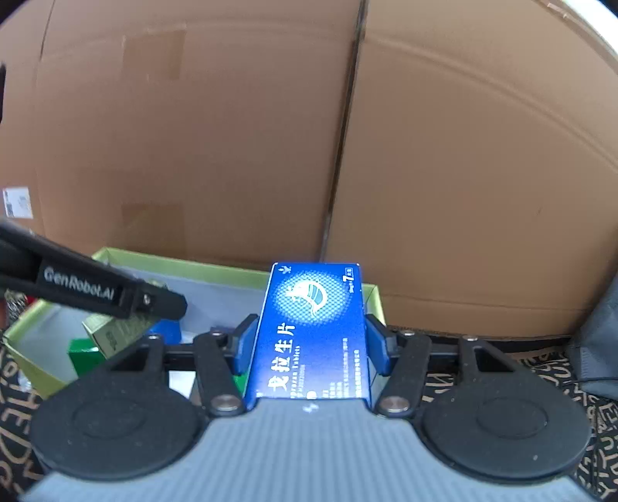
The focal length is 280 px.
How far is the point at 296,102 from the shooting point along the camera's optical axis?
0.203m

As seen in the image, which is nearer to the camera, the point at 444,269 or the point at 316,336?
the point at 316,336

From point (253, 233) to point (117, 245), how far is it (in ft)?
0.481

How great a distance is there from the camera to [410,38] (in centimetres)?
17.0

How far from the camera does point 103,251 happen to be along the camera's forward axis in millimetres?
242

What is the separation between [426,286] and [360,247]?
8.2 cm

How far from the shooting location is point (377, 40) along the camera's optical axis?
17.3 cm

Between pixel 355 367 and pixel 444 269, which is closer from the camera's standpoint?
pixel 355 367

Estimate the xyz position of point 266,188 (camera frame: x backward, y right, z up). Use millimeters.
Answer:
(-233, -35, 51)

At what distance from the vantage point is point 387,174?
0.723 ft

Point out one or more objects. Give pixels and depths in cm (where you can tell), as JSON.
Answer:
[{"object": "patterned cloth", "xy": [546, 368]}, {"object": "blue medicine box", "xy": [311, 327], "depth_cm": 12.8}]

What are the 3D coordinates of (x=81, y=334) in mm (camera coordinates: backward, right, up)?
(-199, -213, -78)

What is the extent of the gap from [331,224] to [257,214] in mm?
63

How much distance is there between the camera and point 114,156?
210 mm

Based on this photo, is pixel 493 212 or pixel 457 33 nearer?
pixel 457 33

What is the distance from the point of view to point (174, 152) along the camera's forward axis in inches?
8.45

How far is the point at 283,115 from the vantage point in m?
0.207

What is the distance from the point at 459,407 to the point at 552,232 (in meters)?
0.309
